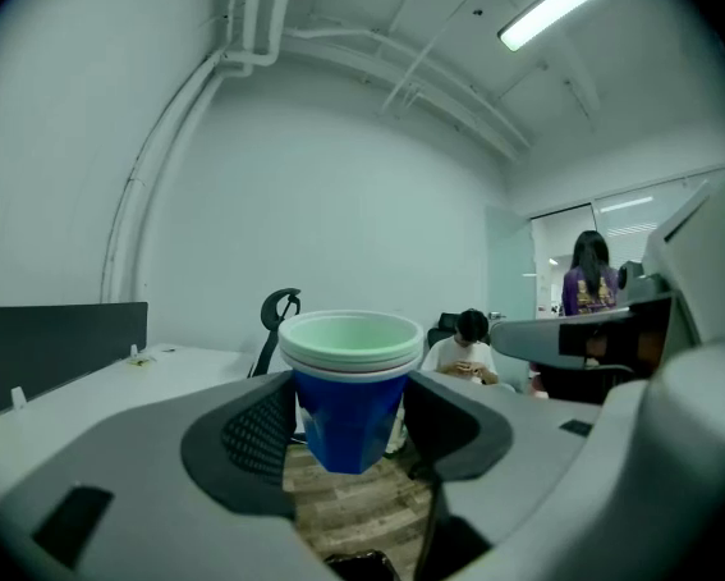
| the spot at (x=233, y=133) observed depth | 94 centimetres. |
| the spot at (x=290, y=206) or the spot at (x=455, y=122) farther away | The spot at (x=455, y=122). |
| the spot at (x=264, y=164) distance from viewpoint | 107 centimetres. |
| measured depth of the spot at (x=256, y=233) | 107 centimetres. |
